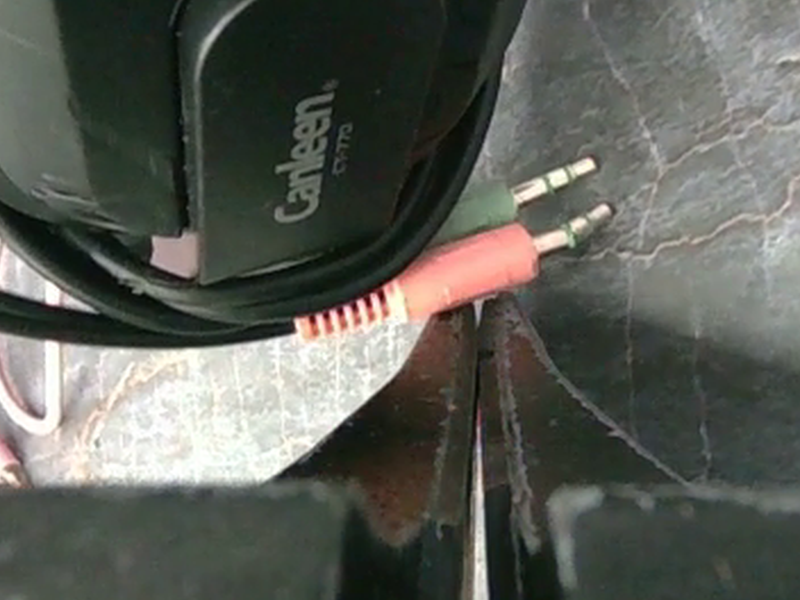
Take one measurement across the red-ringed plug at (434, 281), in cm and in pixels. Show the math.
True size ~ 4.6 cm
Endpoints: (296, 329), (598, 226)
Apparent size = sqrt((598 - 296)**2 + (329 - 226)**2) = 319 px
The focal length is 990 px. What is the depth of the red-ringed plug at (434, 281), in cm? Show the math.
Distance from the camera = focal length * true size / apparent size = 990 * 4.6 / 319 = 14.3 cm
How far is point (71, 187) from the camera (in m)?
0.10
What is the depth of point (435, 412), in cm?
9.6
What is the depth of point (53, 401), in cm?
27.8
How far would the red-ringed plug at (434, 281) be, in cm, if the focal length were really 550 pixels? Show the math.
Distance from the camera = focal length * true size / apparent size = 550 * 4.6 / 319 = 7.9 cm
